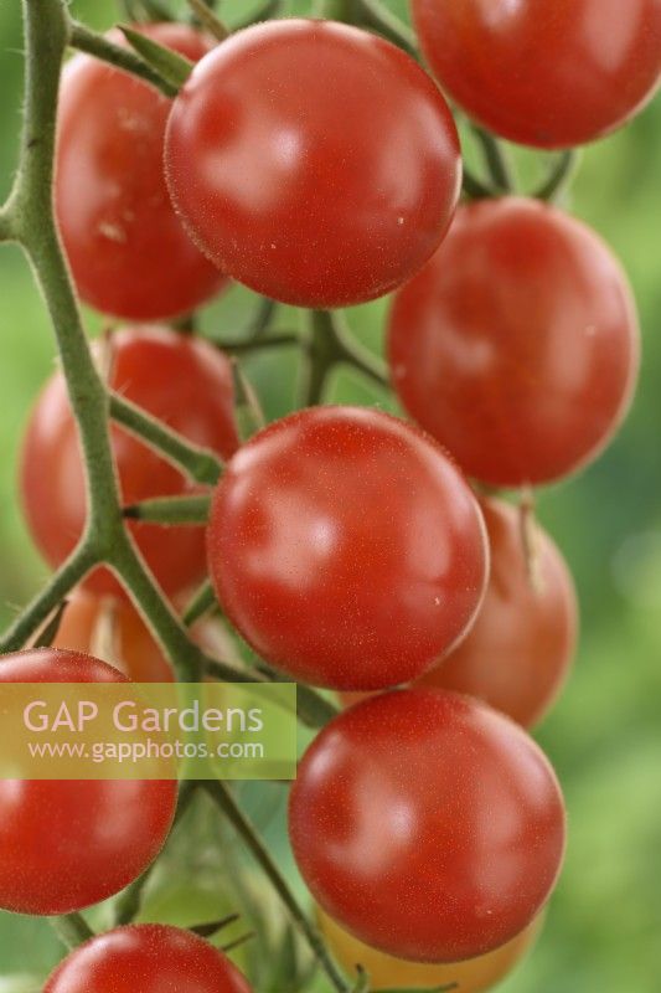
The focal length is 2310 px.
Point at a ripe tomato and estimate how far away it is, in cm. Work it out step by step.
Position in the image: (124, 190)
Edges: (112, 34), (141, 319)
Size in pixels = √((141 - 112)² + (319 - 34)²) = 286 px
True size ≈ 3.0 cm
Distance from the camera = focal length · true size / size in pixels = 2310 · 3.0 / 286 = 24.2 cm
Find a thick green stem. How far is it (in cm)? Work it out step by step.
Position in the image: (168, 442)
Edges: (110, 402), (218, 478)
Size in pixels = √((218 - 110)² + (478 - 402)²) = 132 px
True size ≈ 1.2 cm
Distance from the camera = focal length · true size / size in pixels = 2310 · 1.2 / 132 = 21.0 cm
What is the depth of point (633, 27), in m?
0.21
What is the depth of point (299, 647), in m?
0.20
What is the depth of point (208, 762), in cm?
21.8
